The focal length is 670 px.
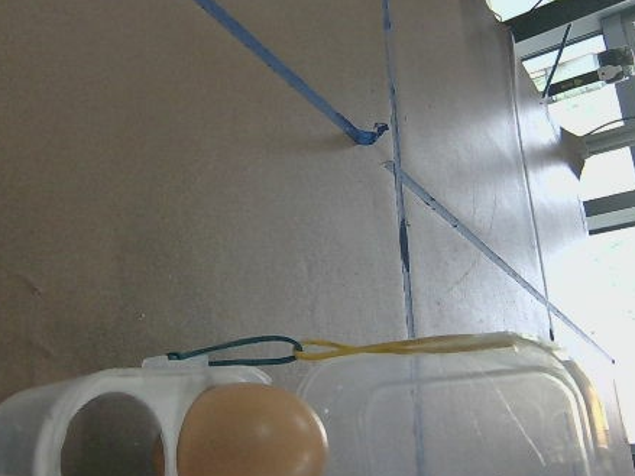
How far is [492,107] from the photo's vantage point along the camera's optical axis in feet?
2.65

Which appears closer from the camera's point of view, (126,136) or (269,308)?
(126,136)

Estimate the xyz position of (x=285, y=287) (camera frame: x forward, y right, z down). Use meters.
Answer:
(0.332, -0.016, 0.024)

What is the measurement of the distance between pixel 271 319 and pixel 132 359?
3.64 inches

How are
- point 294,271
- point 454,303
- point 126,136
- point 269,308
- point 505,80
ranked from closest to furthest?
point 126,136 → point 269,308 → point 294,271 → point 454,303 → point 505,80

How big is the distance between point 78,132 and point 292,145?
6.06 inches

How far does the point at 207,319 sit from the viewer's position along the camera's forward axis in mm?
275

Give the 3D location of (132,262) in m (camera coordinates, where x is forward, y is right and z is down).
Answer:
(0.244, -0.068, 0.009)

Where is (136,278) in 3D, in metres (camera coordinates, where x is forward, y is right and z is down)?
(0.245, -0.067, 0.015)

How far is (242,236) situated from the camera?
12.16 inches

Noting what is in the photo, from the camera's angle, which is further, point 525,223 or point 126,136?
point 525,223

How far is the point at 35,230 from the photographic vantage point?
0.688 ft

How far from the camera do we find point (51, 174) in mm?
220

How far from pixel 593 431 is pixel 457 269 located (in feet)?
1.21

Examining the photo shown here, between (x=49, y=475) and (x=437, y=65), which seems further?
(x=437, y=65)

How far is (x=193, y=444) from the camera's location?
0.20 metres

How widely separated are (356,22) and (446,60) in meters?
0.21

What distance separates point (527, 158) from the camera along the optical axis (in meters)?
0.91

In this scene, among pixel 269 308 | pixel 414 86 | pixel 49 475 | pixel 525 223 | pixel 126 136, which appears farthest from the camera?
pixel 525 223

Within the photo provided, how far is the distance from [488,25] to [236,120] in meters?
0.66

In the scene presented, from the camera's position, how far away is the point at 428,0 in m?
0.68

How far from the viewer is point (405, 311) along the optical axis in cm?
45.4

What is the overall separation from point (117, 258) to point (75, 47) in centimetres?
8.0
